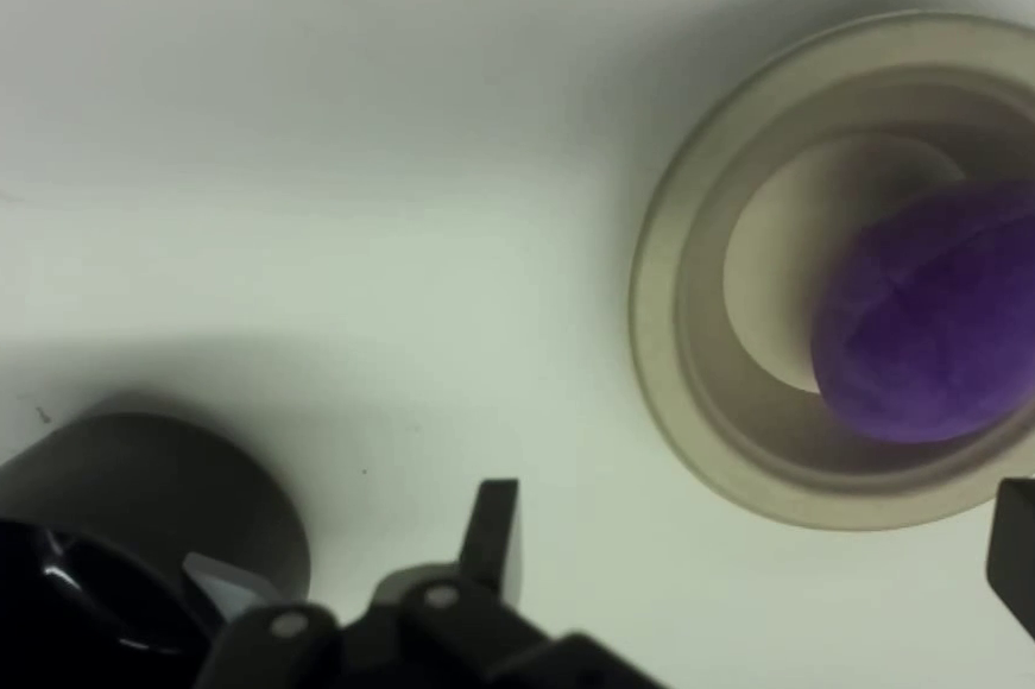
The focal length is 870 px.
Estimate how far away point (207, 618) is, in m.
0.240
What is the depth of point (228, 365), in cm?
30.0
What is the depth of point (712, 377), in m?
0.280
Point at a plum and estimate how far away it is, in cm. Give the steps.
Location: (958, 315)
Endpoints: (899, 209), (1012, 411)
Span in pixels = √((1012 - 899)² + (411 - 209)²) = 231 px
Real span ≈ 6.2 cm
Distance from the camera = focal length × real span / span in pixels = 870 × 6.2 / 231 = 23.4 cm
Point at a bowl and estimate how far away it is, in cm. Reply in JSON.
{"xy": [654, 315], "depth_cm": 25.4}
